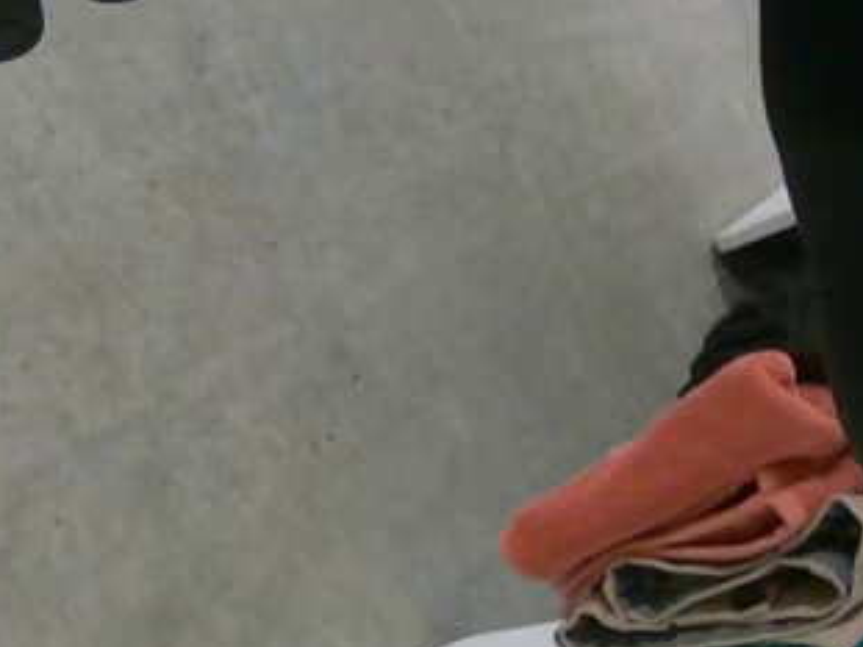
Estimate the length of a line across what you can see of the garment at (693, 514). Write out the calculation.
Physical size ≈ 7.7 cm
Edges: (641, 436), (723, 558)
Apparent size = sqrt((723 - 641)^2 + (558 - 436)^2) = 147 px
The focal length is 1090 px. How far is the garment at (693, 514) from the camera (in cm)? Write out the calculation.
Depth = focal length * physical size / apparent size = 1090 * 7.7 / 147 = 57.1 cm
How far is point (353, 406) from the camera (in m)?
0.993
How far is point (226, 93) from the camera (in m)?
0.991
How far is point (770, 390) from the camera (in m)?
0.544
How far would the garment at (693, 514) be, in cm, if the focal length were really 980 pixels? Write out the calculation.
Depth = focal length * physical size / apparent size = 980 * 7.7 / 147 = 51.3 cm
